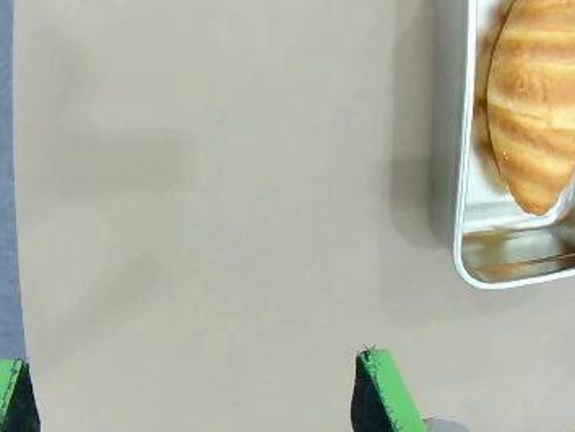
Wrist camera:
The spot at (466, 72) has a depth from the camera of 29.1 cm.
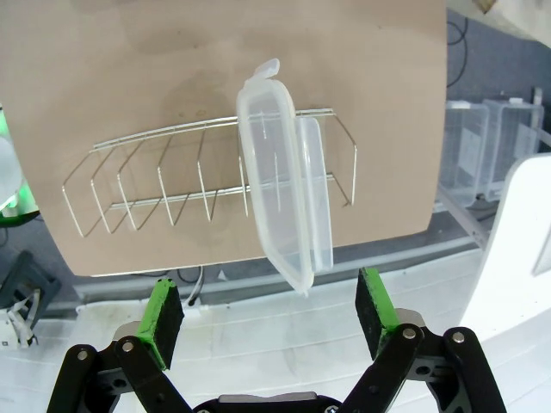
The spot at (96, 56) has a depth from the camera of 29.3 cm.
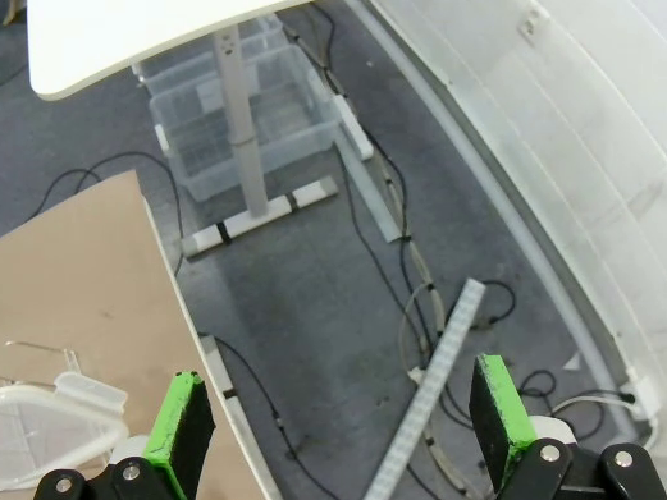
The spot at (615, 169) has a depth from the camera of 98.1 cm.
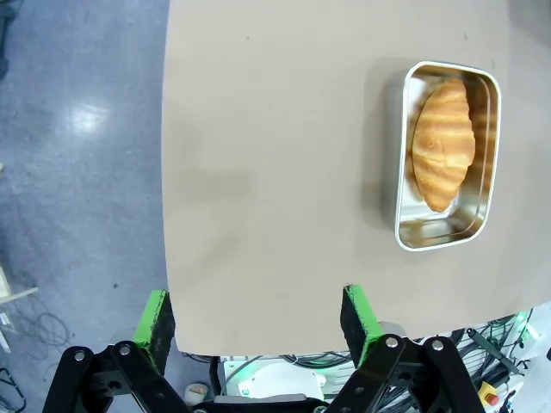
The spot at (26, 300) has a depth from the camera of 131.5 cm.
